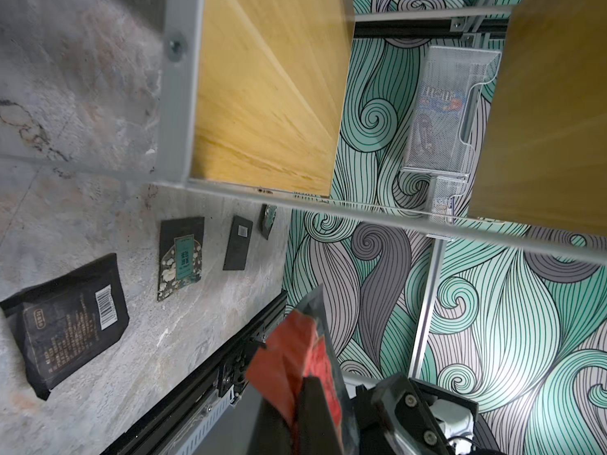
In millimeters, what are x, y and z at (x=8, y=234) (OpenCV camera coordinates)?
(-189, 4, 168)

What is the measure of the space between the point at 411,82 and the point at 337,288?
580 millimetres

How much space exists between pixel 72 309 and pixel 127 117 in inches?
6.17

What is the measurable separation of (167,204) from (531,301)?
0.894 m

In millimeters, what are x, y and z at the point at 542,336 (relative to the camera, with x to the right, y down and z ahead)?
(627, 270, 742)

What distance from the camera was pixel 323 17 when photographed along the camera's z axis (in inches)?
8.04

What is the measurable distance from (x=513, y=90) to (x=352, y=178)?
0.561 meters

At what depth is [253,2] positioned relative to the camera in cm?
10.6

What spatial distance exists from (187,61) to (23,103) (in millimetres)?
168

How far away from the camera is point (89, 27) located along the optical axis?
199 millimetres

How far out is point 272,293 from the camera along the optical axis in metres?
0.732

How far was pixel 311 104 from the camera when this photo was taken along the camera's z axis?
21.0 cm

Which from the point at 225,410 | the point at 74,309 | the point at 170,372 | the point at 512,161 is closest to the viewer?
the point at 74,309

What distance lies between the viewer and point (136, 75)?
9.55 inches

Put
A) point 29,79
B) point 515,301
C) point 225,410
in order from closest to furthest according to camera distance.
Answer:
point 29,79, point 225,410, point 515,301

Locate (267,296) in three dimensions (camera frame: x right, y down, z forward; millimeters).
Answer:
(-94, 166, 689)

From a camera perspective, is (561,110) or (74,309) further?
(74,309)

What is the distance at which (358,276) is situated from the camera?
833mm

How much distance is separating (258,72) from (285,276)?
2.597 ft

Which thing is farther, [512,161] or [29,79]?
[512,161]

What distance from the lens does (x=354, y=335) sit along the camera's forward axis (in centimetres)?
84.7

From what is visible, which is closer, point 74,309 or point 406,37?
point 74,309

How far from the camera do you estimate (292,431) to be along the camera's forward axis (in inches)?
2.58
